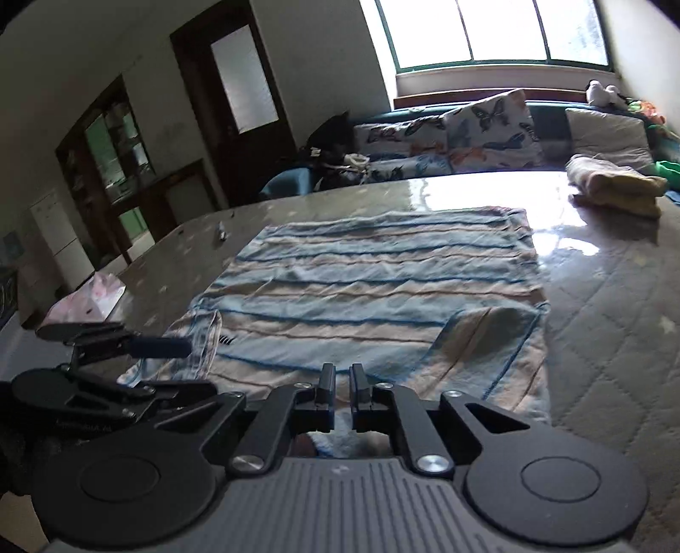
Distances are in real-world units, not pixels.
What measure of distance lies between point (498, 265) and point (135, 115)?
3597 millimetres

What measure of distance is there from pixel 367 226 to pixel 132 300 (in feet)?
1.445

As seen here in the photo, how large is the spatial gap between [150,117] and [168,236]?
8.653 feet

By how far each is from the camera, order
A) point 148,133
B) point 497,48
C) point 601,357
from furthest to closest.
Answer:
point 148,133 > point 497,48 > point 601,357

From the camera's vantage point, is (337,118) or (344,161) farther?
(337,118)

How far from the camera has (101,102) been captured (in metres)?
2.410

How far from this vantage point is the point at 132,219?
3890 mm

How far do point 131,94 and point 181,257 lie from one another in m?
3.142

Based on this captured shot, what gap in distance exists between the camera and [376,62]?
66.49 inches

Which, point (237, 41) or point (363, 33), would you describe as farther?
point (237, 41)

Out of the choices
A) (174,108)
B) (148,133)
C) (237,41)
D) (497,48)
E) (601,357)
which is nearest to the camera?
(601,357)

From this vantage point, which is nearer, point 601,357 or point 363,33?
point 601,357

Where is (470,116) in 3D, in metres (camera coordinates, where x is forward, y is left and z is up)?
(1.526, -0.781, 1.047)

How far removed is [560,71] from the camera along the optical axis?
159.3 cm

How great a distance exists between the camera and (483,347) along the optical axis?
0.698ft

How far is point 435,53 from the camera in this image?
203.8 cm

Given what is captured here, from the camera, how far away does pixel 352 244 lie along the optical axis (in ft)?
1.392

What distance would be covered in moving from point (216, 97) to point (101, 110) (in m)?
1.722

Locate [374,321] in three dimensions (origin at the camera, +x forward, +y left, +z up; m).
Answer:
(0.280, -0.033, -0.024)

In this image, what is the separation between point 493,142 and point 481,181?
4.501 feet

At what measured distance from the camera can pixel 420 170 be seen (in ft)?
5.341

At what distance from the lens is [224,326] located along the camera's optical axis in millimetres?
344

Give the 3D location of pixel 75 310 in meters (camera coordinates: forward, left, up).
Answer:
(0.444, 0.492, -0.028)
